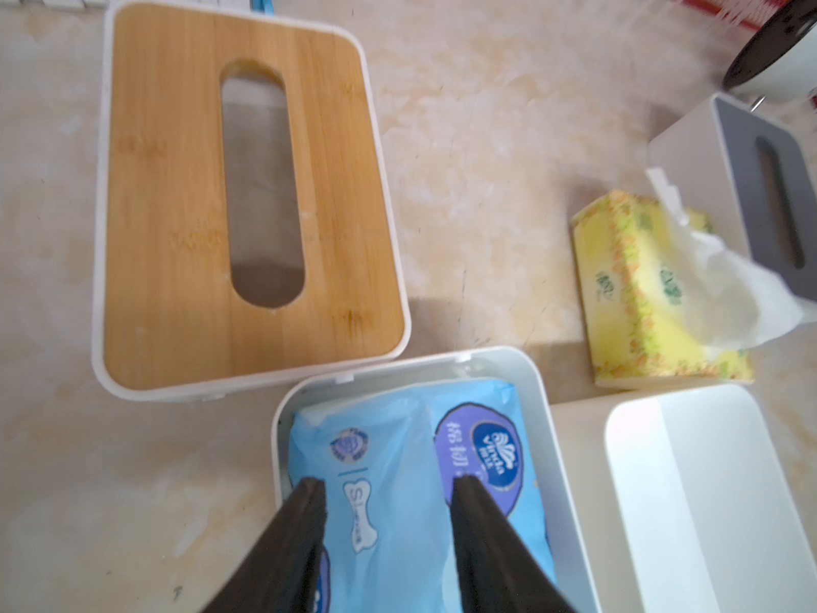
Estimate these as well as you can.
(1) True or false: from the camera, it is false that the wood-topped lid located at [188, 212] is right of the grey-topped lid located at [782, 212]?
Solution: true
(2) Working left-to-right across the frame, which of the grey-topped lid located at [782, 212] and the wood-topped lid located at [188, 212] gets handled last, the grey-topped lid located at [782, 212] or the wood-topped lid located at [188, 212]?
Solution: the grey-topped lid
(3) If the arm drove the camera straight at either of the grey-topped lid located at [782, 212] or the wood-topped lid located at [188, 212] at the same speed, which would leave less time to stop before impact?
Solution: the wood-topped lid
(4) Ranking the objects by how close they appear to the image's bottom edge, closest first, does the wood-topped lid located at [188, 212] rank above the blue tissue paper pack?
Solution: no
